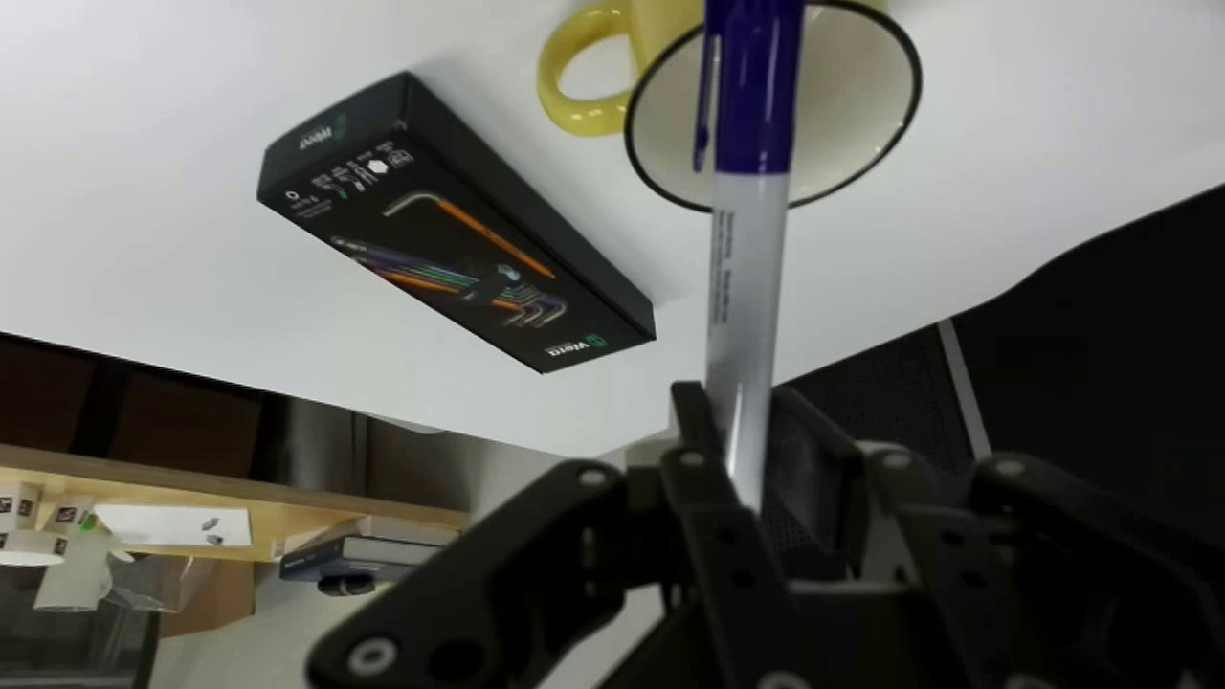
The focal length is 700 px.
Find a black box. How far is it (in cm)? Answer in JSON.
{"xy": [385, 178], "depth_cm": 32.8}
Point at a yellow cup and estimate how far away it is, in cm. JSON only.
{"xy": [585, 113], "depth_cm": 24.8}
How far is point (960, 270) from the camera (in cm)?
48.6
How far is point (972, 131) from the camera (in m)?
0.365
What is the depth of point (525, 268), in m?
0.400
